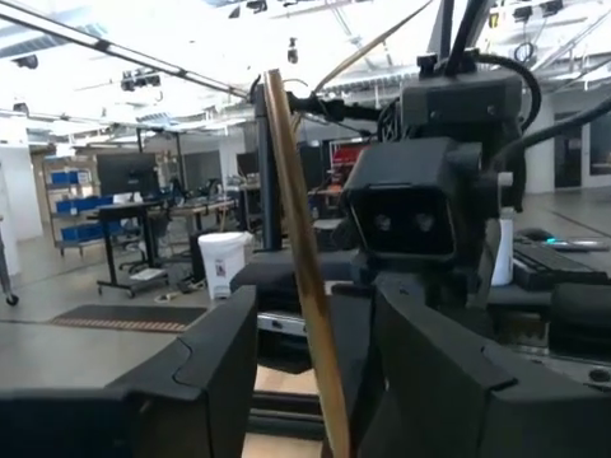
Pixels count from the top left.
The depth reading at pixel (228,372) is 0.07 m.
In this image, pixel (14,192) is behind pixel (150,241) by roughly 0.85 m.
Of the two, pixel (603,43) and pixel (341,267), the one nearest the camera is pixel (341,267).
